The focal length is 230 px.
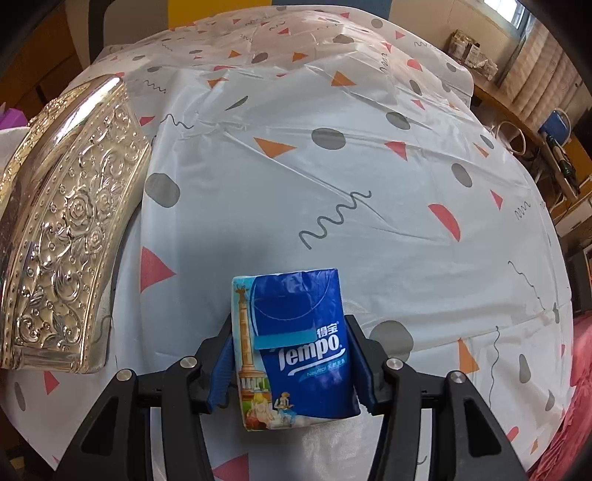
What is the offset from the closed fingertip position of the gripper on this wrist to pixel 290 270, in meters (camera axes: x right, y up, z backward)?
(-0.001, 0.030, -0.006)

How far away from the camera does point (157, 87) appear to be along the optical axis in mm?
203

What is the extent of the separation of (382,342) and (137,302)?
0.495 feet

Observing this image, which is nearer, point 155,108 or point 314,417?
point 314,417

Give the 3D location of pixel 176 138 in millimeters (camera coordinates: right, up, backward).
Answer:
(-104, 110, -167)

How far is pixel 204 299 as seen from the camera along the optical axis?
0.409ft

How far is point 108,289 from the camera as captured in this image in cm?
10.8

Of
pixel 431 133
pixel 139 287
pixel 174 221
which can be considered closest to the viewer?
pixel 139 287

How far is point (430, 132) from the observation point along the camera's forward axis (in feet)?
0.67

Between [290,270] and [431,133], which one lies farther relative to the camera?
[431,133]

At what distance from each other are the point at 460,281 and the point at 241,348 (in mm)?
161

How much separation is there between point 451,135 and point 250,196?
0.27 meters

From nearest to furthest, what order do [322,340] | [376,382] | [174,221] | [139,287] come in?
[376,382] < [322,340] < [139,287] < [174,221]

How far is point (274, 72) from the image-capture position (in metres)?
0.23

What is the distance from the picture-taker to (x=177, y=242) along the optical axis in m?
0.14

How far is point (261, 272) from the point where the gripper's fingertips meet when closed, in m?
0.03

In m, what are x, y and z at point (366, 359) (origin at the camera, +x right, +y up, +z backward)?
(0.030, -0.040, -0.081)

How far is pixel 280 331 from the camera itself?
3.73 inches

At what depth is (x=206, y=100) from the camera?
0.633 feet

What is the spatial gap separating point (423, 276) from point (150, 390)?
169 millimetres

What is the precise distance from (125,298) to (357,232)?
0.16 m

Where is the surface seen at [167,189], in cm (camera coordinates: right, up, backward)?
(-9.2, 5.2, -14.7)

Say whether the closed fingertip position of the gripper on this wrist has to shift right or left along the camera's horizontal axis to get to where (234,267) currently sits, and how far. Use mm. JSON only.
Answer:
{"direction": "left", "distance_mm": 35}

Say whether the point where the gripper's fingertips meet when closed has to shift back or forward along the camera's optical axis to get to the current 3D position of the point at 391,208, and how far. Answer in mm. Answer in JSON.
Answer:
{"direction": "forward", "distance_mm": 29}

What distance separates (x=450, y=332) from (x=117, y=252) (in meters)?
0.24

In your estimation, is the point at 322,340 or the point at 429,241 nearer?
the point at 322,340

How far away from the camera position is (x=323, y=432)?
3.93 inches
